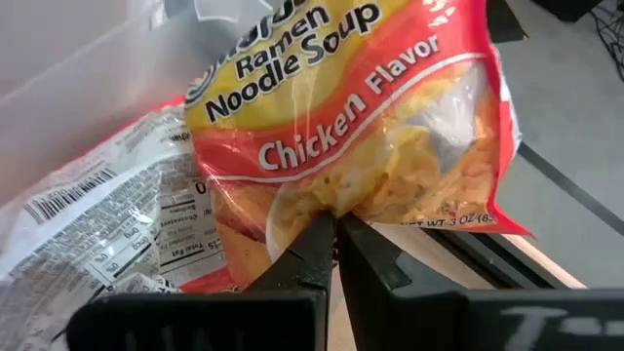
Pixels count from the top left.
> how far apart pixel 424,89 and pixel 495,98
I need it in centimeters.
2.3 cm
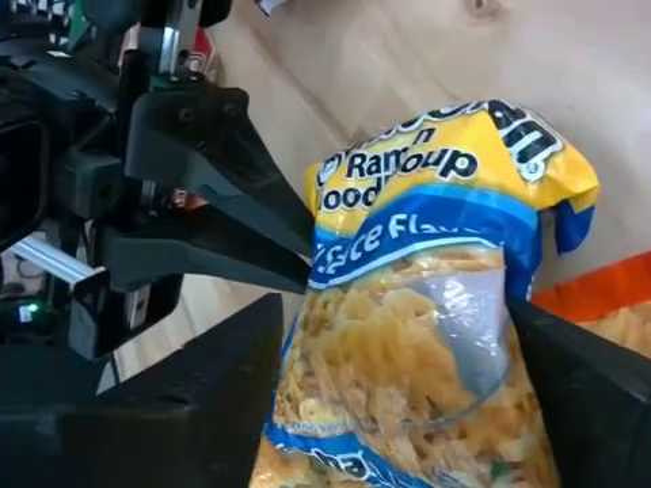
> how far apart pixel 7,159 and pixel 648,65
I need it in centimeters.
18.5 cm
